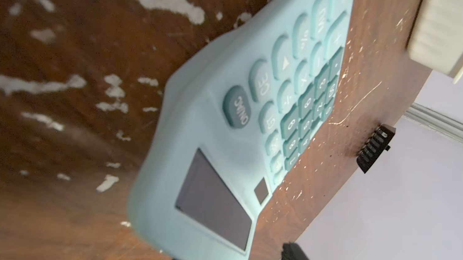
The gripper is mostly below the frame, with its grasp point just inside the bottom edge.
Prompt: How far are the gripper fingertips from the teal calculator? Reply in plain English.
Response: Estimated at 6.7 cm.

